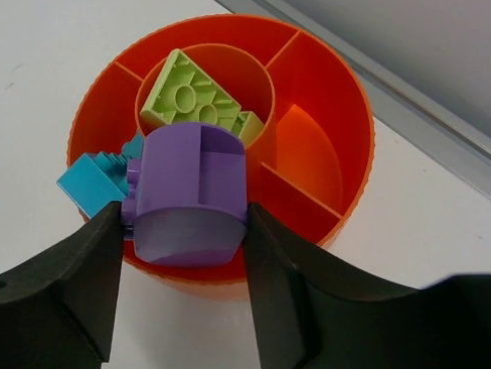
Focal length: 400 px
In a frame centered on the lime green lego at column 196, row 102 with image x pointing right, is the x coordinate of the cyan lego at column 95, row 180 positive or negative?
negative
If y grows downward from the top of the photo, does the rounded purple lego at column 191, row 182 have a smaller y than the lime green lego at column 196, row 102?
no
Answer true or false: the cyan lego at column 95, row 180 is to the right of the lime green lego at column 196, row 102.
false
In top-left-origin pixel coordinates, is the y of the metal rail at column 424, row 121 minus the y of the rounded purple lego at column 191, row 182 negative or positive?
negative
